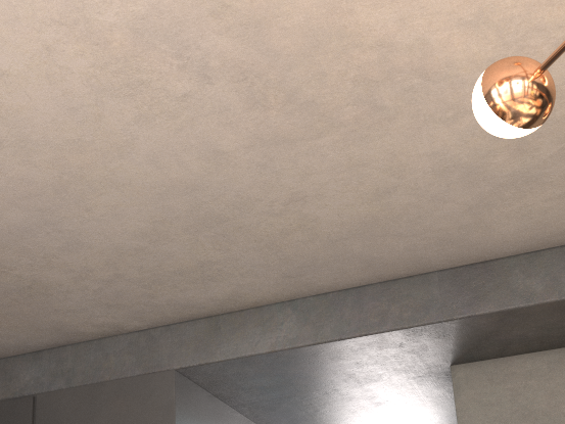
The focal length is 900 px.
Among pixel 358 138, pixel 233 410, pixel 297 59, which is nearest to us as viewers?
pixel 297 59

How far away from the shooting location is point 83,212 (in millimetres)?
4234

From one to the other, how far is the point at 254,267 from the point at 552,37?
2016mm

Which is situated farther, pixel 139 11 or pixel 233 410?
pixel 233 410

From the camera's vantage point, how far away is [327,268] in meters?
4.93

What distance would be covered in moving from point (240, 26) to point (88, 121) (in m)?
0.78

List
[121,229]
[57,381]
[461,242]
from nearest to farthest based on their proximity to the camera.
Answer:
[121,229] → [461,242] → [57,381]

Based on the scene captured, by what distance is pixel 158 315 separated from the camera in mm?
5353

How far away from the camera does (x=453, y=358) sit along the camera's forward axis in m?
5.42

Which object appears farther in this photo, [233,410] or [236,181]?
[233,410]

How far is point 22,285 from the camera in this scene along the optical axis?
4882 mm

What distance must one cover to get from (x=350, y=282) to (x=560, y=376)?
1.35m

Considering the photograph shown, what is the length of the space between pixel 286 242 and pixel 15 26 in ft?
6.36

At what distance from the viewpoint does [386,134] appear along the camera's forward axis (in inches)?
152

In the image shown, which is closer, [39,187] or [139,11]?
[139,11]

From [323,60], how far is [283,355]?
2.26m

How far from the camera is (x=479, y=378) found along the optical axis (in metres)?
5.44

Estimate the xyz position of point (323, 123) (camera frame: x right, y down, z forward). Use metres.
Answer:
(0.16, -0.35, 3.76)

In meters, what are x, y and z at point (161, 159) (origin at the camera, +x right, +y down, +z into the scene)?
(-0.51, -0.22, 3.90)

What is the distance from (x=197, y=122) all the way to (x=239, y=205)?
70 centimetres

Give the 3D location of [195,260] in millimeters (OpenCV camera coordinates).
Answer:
(-454, 248, 4745)

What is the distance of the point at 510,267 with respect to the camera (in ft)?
16.1

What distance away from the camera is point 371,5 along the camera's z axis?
3.19 metres
